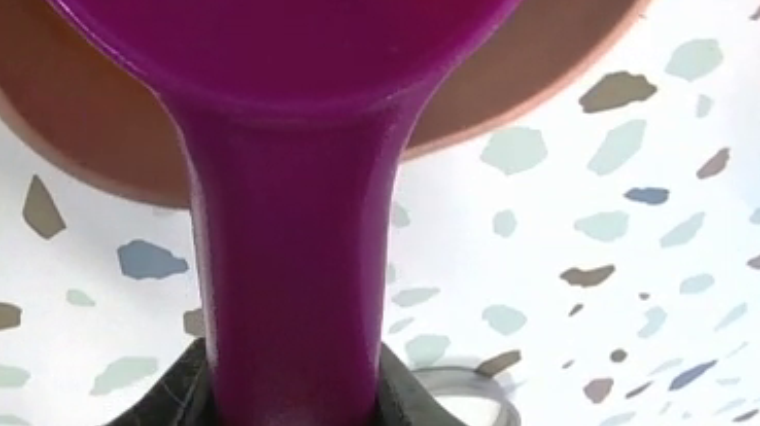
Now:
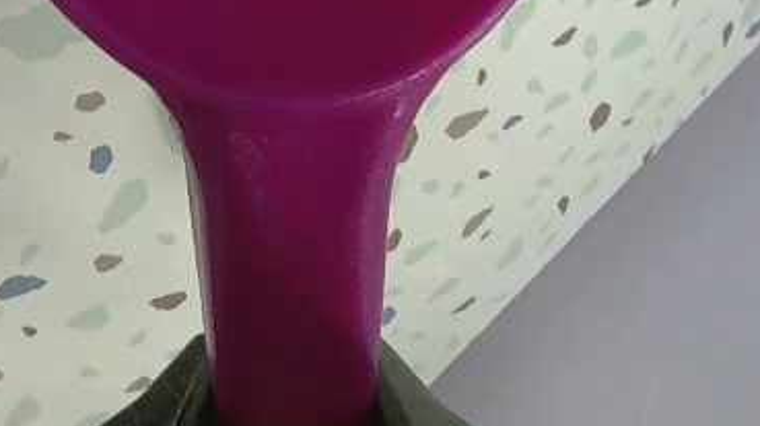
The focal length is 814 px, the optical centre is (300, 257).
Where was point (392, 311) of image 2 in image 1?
out of view
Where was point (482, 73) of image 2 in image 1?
out of view
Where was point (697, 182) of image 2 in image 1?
out of view
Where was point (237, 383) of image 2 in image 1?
on the gripper
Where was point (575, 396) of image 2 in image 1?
out of view
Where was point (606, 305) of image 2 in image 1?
out of view
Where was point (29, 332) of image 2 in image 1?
out of view
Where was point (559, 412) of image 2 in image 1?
out of view
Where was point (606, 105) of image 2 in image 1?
out of view
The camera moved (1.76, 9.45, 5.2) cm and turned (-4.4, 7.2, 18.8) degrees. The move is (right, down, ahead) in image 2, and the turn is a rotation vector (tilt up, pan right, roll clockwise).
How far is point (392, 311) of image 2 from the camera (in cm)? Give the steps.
Same point in image 1: out of view, so can't triangulate
Estimated depth ≈ 40.7 cm
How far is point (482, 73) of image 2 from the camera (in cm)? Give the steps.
Same point in image 1: out of view, so can't triangulate
Estimated depth ≈ 31.7 cm
